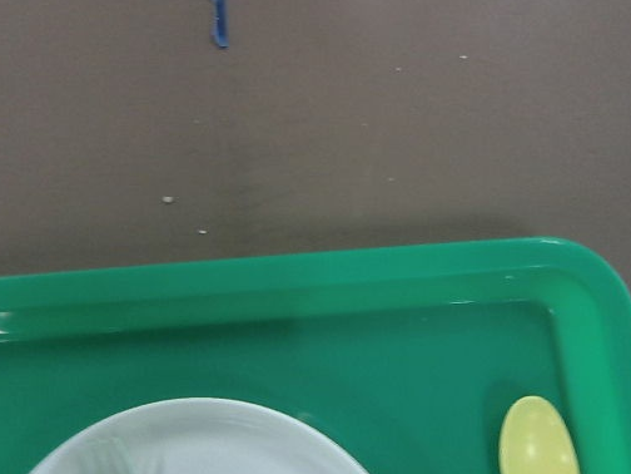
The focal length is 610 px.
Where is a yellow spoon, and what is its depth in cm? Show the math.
Location: (540, 472)
Endpoints: (500, 456), (576, 456)
Size in the image = 576 - 500 = 76 px
True size ≈ 3.4 cm
Depth = focal length · true size / size in the image = 610 · 3.4 / 76 = 27.3 cm
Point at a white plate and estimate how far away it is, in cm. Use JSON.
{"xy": [212, 457], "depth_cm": 26.4}
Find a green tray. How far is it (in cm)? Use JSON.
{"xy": [401, 350], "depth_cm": 28.3}
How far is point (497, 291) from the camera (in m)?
0.280
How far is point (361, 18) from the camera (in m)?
0.325
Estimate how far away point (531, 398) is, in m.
0.279
